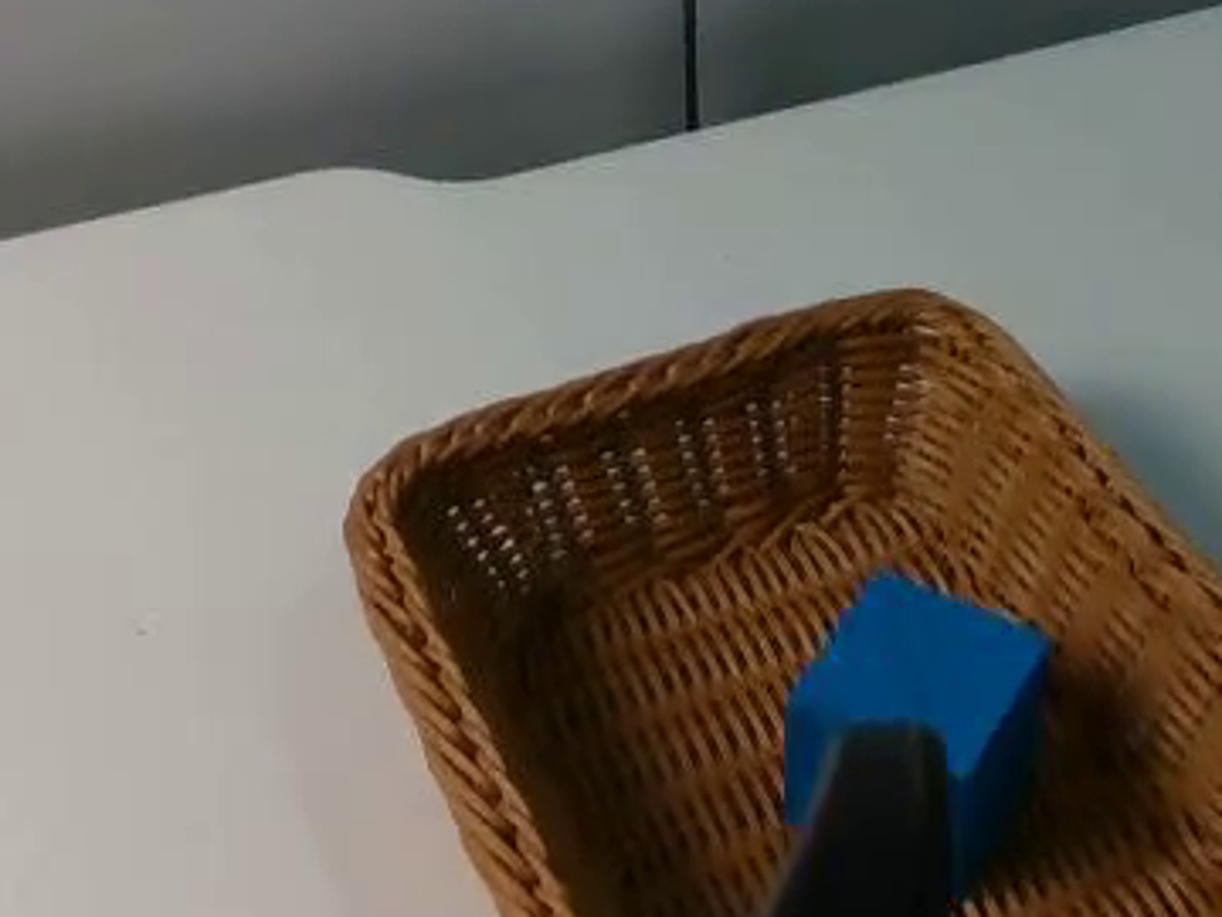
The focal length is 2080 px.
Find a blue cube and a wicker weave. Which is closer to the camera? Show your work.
Blue cube: at (948, 667), depth: about 51.3 cm
Wicker weave: at (609, 565), depth: about 60.4 cm
Compare the depths: 51.3 < 60.4
Answer: blue cube
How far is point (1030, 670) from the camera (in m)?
0.51
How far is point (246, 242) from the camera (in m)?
0.74
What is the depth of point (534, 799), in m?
0.52
